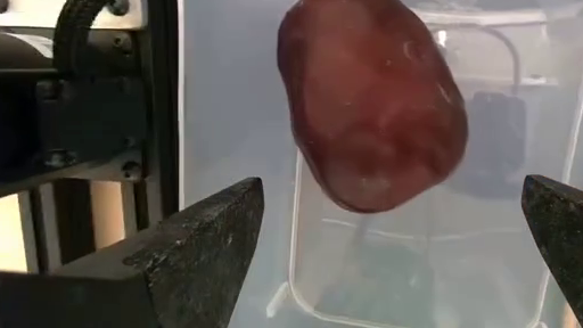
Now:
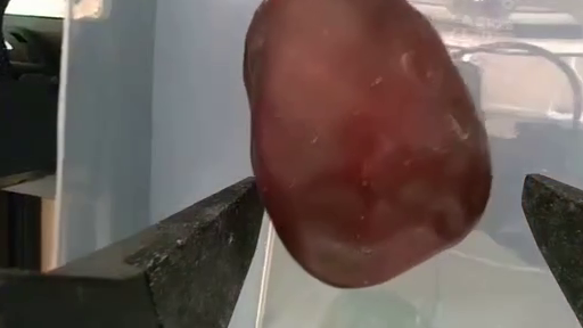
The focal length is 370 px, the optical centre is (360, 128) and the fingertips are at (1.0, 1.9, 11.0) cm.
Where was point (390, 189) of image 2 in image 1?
[398, 138]
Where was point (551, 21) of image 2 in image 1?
[508, 4]
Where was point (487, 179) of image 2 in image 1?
[465, 129]
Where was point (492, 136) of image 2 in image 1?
[466, 99]
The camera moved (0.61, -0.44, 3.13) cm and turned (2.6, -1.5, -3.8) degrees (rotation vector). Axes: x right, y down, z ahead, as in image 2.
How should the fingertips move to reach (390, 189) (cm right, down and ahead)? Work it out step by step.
In image 1: (398, 138)
Lens distortion: small
With the camera's turn undone = (398, 138) rotated by (-2.6, 1.5, 3.8) degrees = (407, 158)
Parallax in y = 158 - 189 = -31 px
Pixels from centre = 158 - 128 = 30 px
Depth = (focal length * move down - pixels from centre * move ahead) / parallax = (370 * (-0.44) - 30 * 3.13) / (-31) = (-162.8 - 93.9) / (-31) = -256.7 / (-31) = 8.3 cm
Right of the camera = (x - centre x) * depth / focal length = (390 - 360) * 8.3 / 370 = 0.7 cm
Down from the camera = (y - centre y) * depth / focal length = (189 - 128) * 8.3 / 370 = 1.4 cm
From the fingertips = (right, down, depth) - fingertips = (0.7, 1.4, 8.3) - (1.0, 1.9, 11.0) = (-0.3, -0.5, -2.7) cm
Between the fingers? maybe
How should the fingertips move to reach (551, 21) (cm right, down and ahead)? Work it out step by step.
In image 1: (508, 4)
Lens distortion: small
With the camera's turn undone = (508, 4) rotated by (-2.6, 1.5, 3.8) degrees = (525, 31)
Parallax in x = 525 - 551 = -26 px
Pixels from centre = 525 - 360 = 165 px
Depth = (focal length * move right - pixels from centre * move ahead) / parallax = (370 * 0.61 - 165 * 3.13) / (-26) = (225.7 - 516.45) / (-26) = -290.75 / (-26) = 11.2 cm
Right of the camera = (x - centre x) * depth / focal length = (551 - 360) * 11.2 / 370 = 5.8 cm
Down from the camera = (y - centre y) * depth / focal length = (21 - 128) * 11.2 / 370 = -3.2 cm
From the fingertips = (right, down, depth) - fingertips = (5.8, -3.2, 11.2) - (1.0, 1.9, 11.0) = (4.8, -5.1, 0.2) cm
Between the fingers? no
